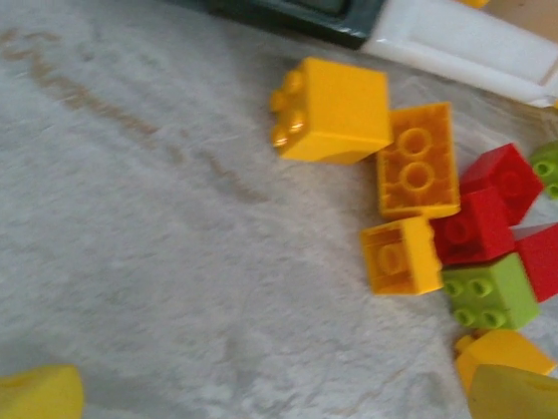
### Are both of these false from the camera's view: 'the orange brick at (401, 254) is left of the gripper' and 'the gripper is right of the orange brick at (401, 254)'?
yes

### Rotating the image by a full turn, which half holds the white bin at (463, 45), left or right?
right

